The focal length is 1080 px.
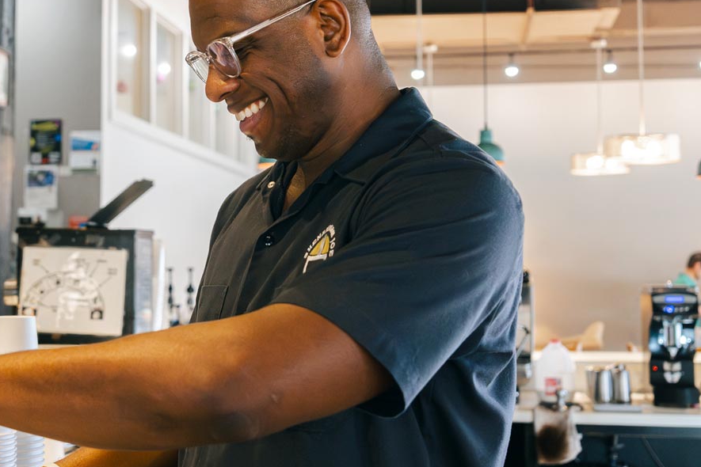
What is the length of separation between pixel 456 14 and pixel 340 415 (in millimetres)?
7956

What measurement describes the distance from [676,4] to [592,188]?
8.37ft

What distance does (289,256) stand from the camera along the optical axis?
4.58ft

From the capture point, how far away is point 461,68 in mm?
12575

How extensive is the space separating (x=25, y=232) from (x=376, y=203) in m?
2.00

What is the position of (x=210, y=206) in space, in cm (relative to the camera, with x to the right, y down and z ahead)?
(-129, -24, 986)

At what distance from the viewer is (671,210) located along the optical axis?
41.5ft

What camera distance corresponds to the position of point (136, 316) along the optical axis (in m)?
2.97

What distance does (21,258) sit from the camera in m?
3.00

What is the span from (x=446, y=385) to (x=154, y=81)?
7.13 m

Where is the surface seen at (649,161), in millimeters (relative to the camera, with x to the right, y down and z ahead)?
(1951, -471, 7398)

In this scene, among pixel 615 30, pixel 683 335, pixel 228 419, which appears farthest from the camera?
pixel 615 30

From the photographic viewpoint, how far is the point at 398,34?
9.50 metres

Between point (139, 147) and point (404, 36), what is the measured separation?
3.04 metres

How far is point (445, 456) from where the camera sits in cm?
129

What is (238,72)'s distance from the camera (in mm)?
1388

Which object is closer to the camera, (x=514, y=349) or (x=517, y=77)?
(x=514, y=349)

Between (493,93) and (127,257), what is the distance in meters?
10.4

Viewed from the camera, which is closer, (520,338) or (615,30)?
(520,338)

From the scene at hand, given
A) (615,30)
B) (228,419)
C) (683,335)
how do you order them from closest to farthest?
(228,419) → (683,335) → (615,30)

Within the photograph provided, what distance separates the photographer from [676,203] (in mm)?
12645

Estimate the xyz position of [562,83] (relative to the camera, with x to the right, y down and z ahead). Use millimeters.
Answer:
(2414, -1728, 12828)

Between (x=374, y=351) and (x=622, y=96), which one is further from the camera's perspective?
(x=622, y=96)
